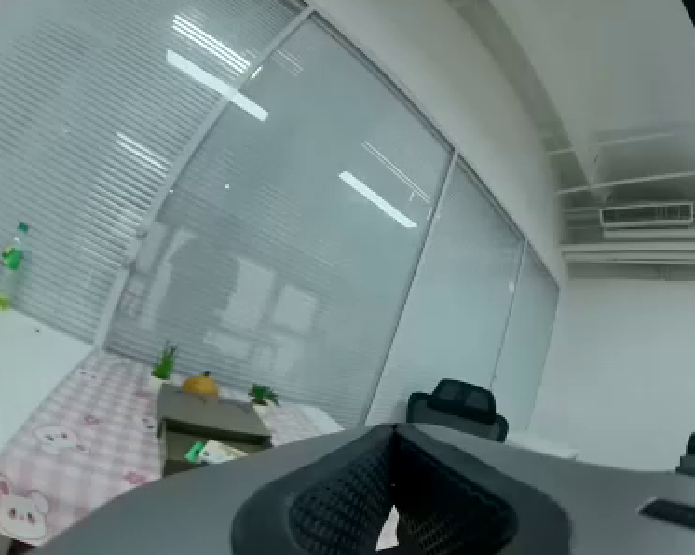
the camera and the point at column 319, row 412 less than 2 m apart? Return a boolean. true
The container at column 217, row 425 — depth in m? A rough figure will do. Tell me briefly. It's about 0.5 m away.
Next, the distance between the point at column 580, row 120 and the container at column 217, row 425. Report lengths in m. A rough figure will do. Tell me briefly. Just about 3.2 m.
